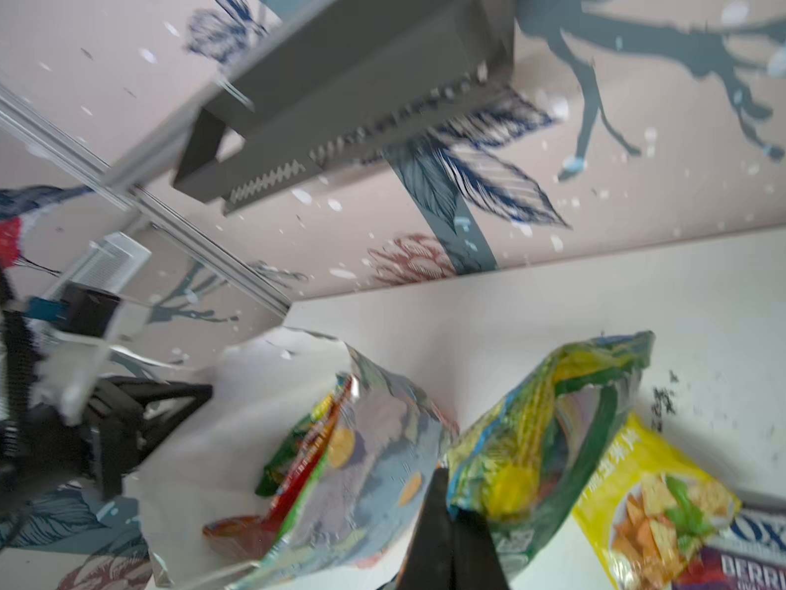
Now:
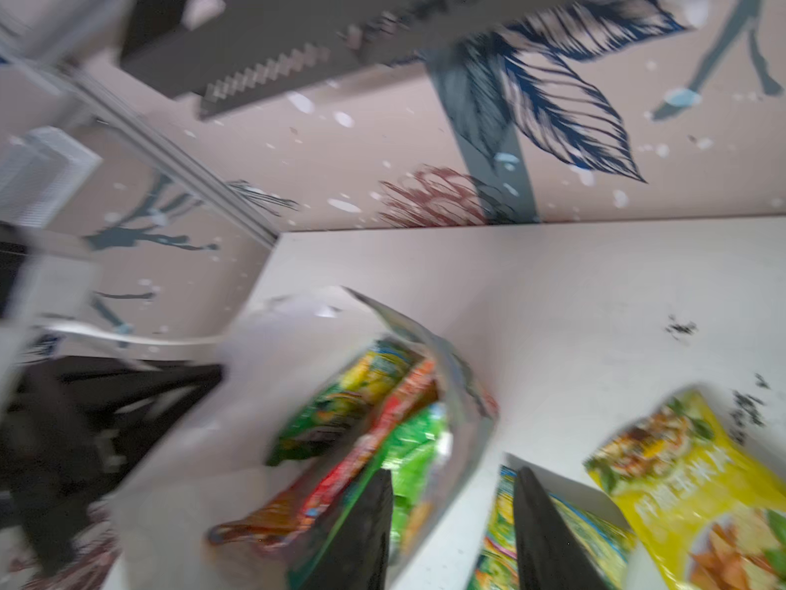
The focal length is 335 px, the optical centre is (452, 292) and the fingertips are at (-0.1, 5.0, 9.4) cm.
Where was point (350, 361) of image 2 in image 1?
[320, 397]
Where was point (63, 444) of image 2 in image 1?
[124, 408]
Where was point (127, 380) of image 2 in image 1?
[152, 387]
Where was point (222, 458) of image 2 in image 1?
[215, 470]
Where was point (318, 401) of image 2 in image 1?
[295, 432]
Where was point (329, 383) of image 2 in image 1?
[304, 417]
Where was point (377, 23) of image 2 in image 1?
[352, 137]
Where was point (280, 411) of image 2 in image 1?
[264, 440]
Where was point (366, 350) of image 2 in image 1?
[332, 387]
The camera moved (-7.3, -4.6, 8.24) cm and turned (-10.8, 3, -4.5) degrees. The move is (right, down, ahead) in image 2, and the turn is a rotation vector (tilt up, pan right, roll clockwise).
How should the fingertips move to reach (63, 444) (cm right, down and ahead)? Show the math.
Same point in image 1: (124, 408)
Lens distortion: small
With the camera's turn undone = (124, 408) rotated by (10.8, -3, 4.5) degrees = (96, 319)
Disparity in y = 319 − 444 = -125 px
Pixels from centre = 319 − 292 = 27 px
Depth = (focal length × move down − pixels from centre × move ahead) / disparity = (335 × (-4.6) − 27 × 8.24) / (-125) = (-1541 − 222.48) / (-125) = -1763.48 / (-125) = 14.1 cm
Right of the camera ≈ -16.5 cm
Down from the camera ≈ 6.0 cm
From the fingertips = (right, down, depth) − fingertips = (-16.5, 6.0, 14.1) − (-0.1, 5.0, 9.4) = (-16.4, 1.0, 4.7) cm
Would the fingertips close on that exact spot? no
